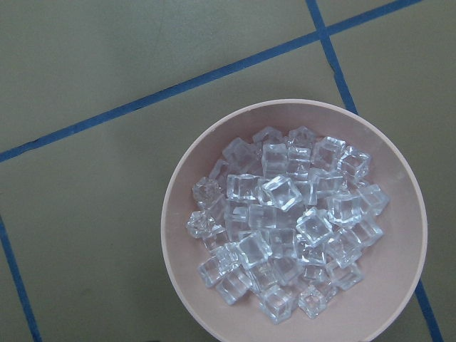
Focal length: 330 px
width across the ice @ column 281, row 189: 0.9 in.
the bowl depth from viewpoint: 10.7 in.
